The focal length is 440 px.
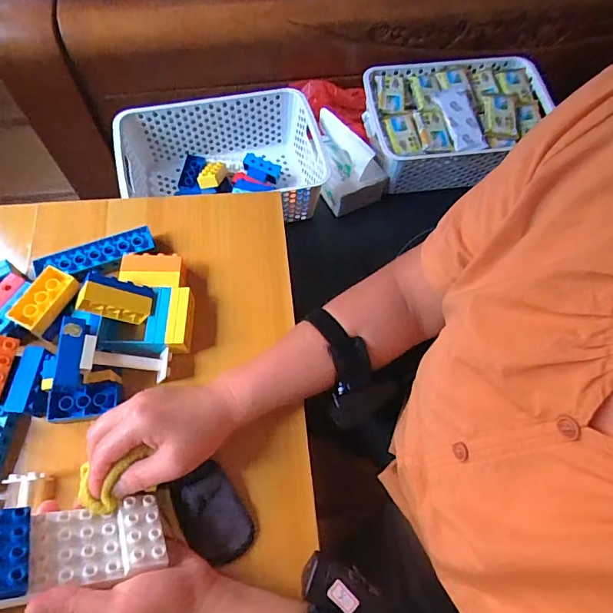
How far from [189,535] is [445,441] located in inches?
9.95

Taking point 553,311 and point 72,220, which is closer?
point 553,311

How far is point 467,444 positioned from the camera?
298 millimetres

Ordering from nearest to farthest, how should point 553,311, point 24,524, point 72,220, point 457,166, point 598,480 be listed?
1. point 598,480
2. point 553,311
3. point 24,524
4. point 72,220
5. point 457,166

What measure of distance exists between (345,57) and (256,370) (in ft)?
2.179

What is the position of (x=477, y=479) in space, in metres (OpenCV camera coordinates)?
(0.112, 0.113, 0.288)

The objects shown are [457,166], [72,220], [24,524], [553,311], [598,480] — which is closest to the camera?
[598,480]

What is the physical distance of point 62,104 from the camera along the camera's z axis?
0.797 m

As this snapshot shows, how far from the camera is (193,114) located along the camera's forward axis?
2.453 ft

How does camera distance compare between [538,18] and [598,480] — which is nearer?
[598,480]

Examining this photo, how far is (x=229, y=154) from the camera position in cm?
83.0

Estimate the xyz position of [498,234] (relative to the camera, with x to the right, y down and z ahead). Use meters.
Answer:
(0.134, -0.050, 0.307)

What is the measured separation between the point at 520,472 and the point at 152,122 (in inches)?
29.03

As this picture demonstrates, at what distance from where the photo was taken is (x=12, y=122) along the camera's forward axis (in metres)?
1.354

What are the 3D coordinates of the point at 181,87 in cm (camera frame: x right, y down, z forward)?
(-23.1, -40.5, 81.5)

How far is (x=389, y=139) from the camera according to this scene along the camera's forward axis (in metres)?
0.731

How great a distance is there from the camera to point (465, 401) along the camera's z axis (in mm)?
299

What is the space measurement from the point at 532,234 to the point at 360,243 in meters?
0.543

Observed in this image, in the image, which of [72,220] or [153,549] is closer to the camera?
[153,549]

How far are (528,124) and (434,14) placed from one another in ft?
0.849

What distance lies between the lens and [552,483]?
0.249 metres

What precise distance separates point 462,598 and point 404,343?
0.227 m

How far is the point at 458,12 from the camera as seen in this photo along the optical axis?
783mm
